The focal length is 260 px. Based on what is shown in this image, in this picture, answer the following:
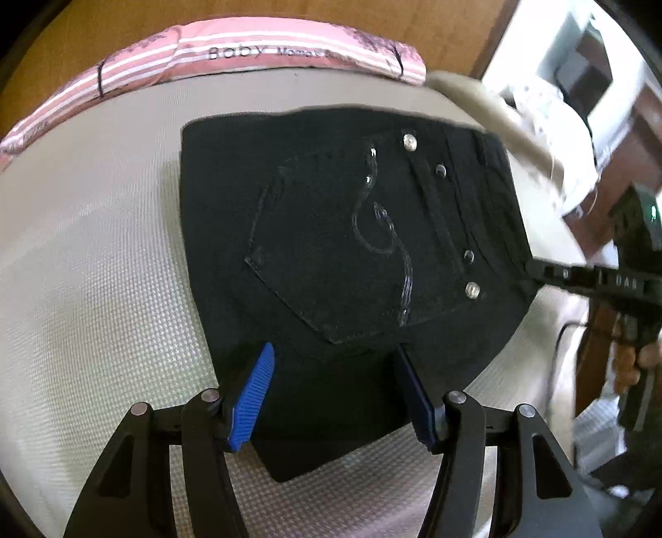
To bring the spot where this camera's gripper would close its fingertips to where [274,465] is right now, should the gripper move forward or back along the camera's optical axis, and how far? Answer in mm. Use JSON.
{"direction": "back", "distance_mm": 34}

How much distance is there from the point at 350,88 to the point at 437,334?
1.331ft

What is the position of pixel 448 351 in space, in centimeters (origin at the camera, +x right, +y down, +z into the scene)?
(7.0, 4.3, 13.7)

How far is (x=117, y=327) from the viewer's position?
0.110 metres

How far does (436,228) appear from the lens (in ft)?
0.522

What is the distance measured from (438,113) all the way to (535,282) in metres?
0.401

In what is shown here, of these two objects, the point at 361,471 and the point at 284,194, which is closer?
the point at 361,471

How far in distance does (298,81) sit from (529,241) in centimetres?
40.8

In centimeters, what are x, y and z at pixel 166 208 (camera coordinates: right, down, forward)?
(-12.2, -5.2, 15.5)

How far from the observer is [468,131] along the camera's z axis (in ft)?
0.565

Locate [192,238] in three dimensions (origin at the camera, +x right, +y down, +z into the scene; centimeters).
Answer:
(-8.1, -2.4, 13.1)

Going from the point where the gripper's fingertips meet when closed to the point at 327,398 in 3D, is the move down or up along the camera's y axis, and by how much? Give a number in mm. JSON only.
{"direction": "down", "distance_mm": 23}

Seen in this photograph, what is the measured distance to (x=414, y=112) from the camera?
0.352 metres

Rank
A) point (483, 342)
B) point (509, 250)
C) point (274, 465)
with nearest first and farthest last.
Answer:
1. point (274, 465)
2. point (483, 342)
3. point (509, 250)

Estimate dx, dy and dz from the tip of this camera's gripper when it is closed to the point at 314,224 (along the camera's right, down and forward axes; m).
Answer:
(-0.010, -0.066, 0.014)

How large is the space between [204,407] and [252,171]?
0.134 metres

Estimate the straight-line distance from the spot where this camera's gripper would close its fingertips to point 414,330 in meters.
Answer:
0.048

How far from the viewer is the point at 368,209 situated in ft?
0.502

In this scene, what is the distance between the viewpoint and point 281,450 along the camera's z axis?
100mm

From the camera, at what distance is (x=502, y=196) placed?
17.2cm

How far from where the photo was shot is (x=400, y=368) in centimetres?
10.4

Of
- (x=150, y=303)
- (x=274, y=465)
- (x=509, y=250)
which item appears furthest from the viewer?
(x=509, y=250)

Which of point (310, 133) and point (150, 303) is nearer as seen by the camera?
point (150, 303)

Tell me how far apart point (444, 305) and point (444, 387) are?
77 mm

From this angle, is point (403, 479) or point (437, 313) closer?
point (403, 479)

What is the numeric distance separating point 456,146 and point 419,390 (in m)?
0.185

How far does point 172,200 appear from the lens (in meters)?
0.159
